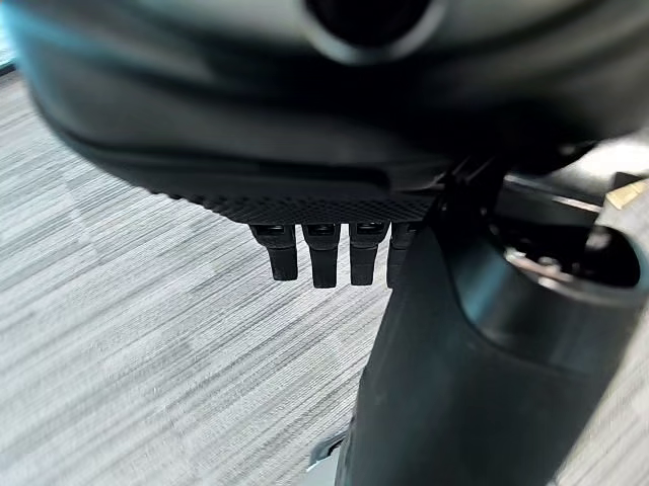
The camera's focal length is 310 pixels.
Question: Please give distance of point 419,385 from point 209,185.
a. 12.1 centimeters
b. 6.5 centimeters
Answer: b. 6.5 centimeters

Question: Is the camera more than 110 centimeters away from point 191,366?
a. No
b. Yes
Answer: a. No

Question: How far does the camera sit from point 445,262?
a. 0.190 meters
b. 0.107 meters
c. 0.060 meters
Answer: c. 0.060 meters

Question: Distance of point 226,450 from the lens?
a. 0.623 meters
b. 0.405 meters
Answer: a. 0.623 meters

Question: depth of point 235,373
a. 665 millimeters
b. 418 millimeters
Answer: a. 665 millimeters

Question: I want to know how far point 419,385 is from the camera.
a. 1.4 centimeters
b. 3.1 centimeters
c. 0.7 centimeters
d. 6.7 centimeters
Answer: d. 6.7 centimeters

